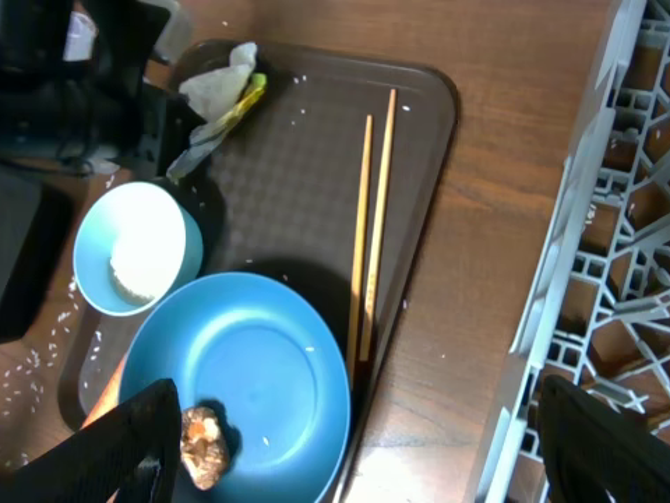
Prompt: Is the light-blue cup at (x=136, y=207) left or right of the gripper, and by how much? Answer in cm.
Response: 21.8 cm to the left.

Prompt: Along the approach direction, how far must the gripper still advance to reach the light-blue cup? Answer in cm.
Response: 33.3 cm.

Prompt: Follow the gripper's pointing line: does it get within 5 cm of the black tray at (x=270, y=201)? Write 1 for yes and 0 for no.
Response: 0

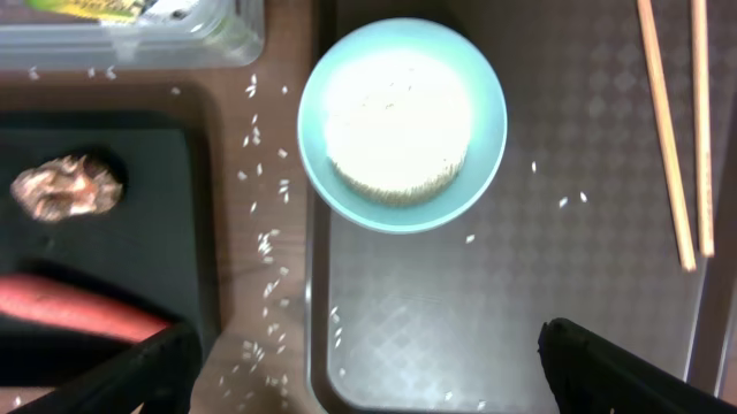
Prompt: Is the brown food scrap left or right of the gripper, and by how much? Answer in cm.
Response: 20.6 cm to the left.

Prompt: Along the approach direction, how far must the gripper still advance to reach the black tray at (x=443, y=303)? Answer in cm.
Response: 14.7 cm.

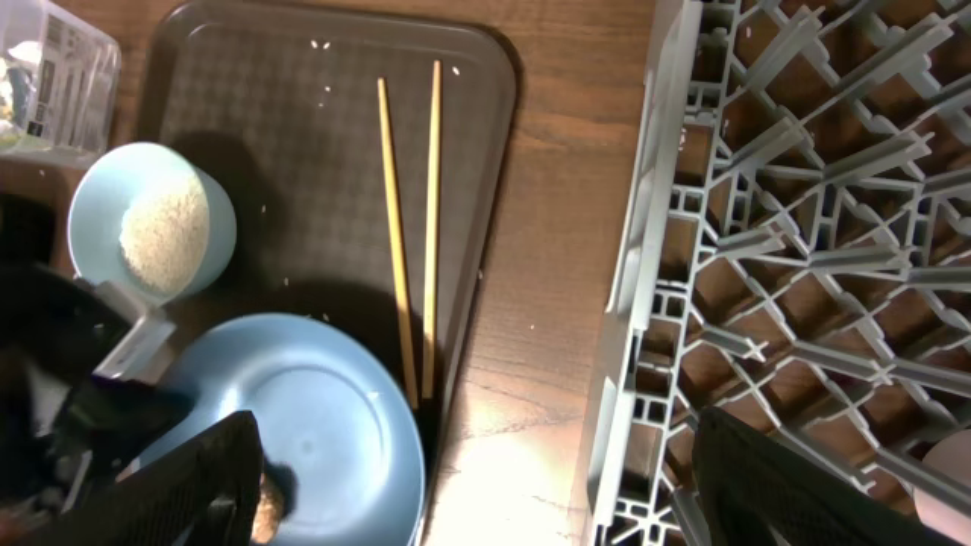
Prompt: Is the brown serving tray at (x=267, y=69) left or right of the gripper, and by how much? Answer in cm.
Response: 16.8 cm to the left.

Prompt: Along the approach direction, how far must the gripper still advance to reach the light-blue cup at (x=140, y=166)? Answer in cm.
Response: 29.3 cm.

